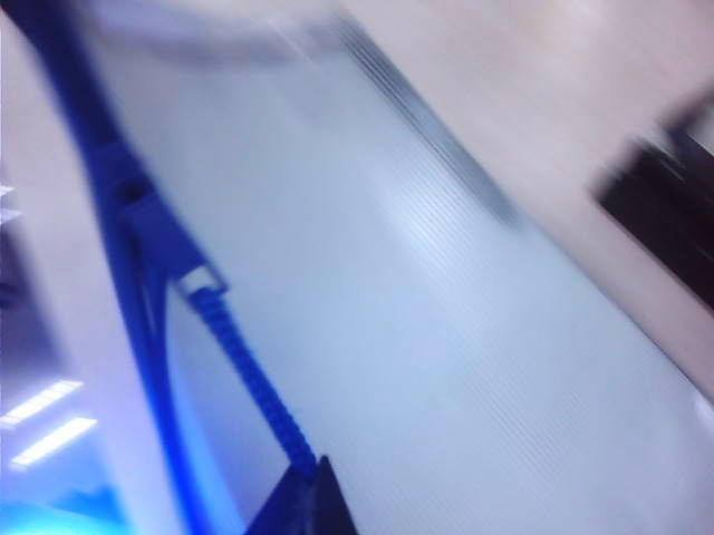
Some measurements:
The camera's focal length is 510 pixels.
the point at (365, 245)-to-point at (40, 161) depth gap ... 0.056 metres
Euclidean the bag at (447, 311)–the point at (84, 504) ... 0.223 metres
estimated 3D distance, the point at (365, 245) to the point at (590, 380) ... 0.149 metres
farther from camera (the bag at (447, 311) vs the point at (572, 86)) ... the point at (572, 86)
